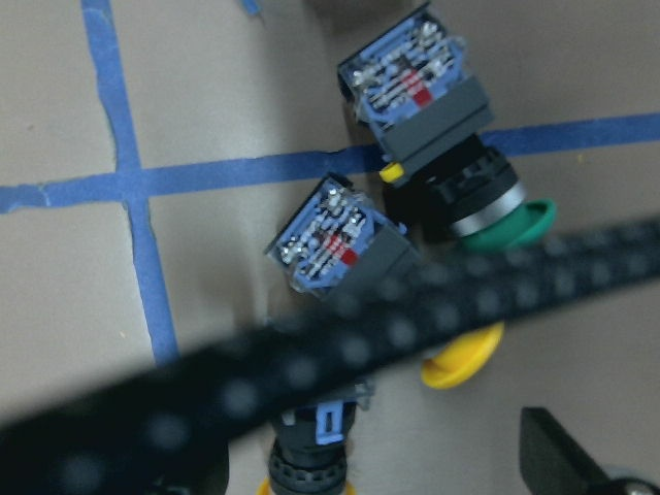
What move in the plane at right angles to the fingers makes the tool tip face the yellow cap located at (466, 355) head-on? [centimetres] Shift it 3.0 cm to the right and 2.5 cm up.
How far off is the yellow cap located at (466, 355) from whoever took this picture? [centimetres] Roughly 15.0 cm from the viewpoint.
